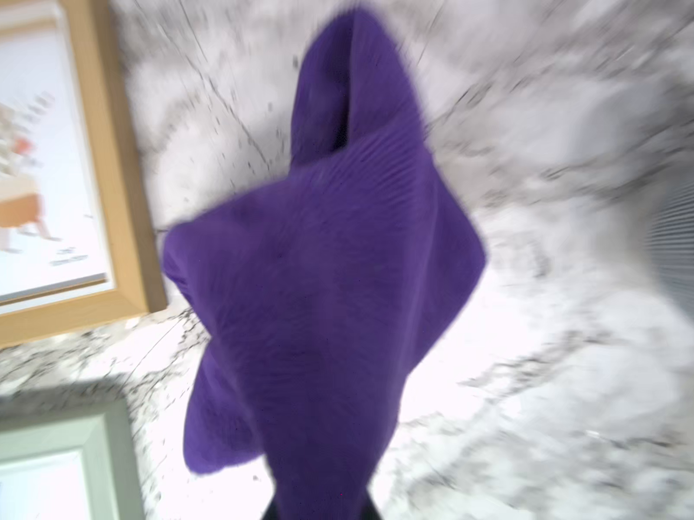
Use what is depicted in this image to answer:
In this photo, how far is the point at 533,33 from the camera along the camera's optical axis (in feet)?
0.64

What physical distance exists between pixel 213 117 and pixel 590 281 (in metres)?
0.25

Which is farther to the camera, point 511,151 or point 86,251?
point 511,151

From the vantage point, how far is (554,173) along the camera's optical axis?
0.20 meters

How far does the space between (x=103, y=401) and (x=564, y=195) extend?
308mm

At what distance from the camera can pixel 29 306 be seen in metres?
0.15

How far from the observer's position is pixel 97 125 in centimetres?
15.1

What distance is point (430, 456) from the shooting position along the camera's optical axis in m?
0.19

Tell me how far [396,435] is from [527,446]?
81mm

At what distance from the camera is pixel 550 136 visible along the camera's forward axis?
19.6 centimetres

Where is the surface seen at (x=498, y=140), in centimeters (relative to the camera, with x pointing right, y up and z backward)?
(9.5, 7.1, -19.2)

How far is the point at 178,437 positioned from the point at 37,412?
0.282 feet

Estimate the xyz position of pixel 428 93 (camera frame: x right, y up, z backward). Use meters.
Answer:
(0.051, 0.098, -0.187)

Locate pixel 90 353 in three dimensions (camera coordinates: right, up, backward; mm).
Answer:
(-155, -53, -165)

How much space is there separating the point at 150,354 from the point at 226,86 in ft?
0.53

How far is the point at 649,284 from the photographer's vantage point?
0.20m

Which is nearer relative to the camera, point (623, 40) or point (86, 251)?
point (86, 251)

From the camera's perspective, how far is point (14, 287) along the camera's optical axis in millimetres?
153

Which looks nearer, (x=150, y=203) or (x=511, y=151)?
(x=150, y=203)

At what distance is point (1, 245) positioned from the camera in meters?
0.15

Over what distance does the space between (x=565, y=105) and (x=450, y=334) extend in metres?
0.15
